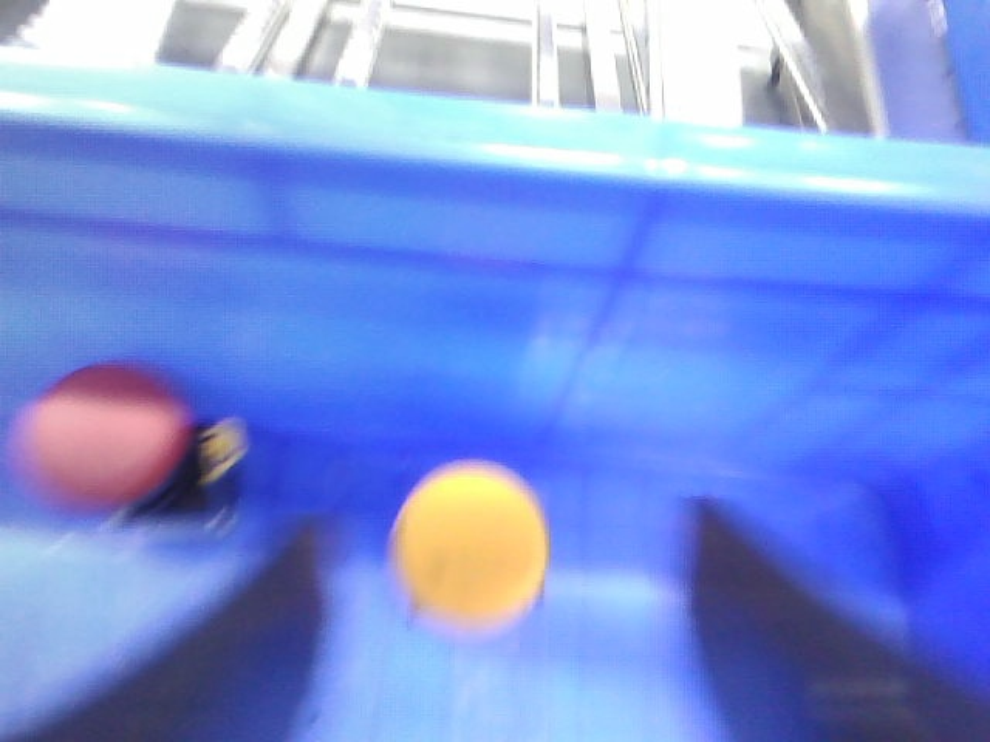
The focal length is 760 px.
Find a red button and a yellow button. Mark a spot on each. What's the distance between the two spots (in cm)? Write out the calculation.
Red button: at (101, 438), depth: about 18.7 cm
Yellow button: at (467, 544), depth: about 18.4 cm
Difference in the image plane: about 9.3 cm
Depth difference = 18.7 - 18.4 = 0.3 cm
Total distance = sqrt(difference in the image plane^2 + depth difference^2) = sqrt(9.3^2 + 0.3^2) = 9.3 cm
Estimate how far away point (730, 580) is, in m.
0.088
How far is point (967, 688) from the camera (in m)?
0.068
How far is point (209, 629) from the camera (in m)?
0.081
